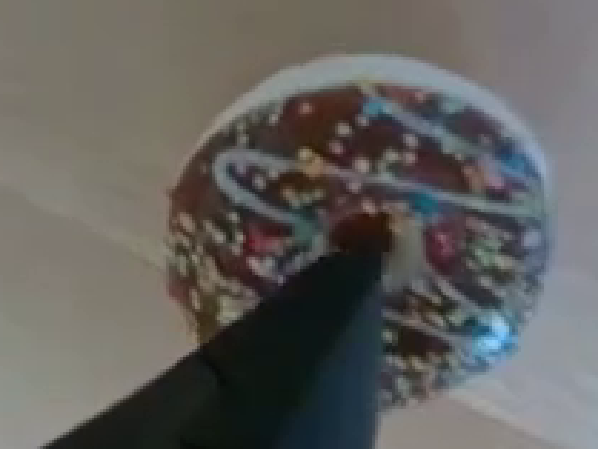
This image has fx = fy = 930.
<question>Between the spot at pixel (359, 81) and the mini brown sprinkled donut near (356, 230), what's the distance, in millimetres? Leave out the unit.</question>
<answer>17</answer>
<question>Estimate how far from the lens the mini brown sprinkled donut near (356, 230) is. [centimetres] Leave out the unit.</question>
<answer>10.7</answer>
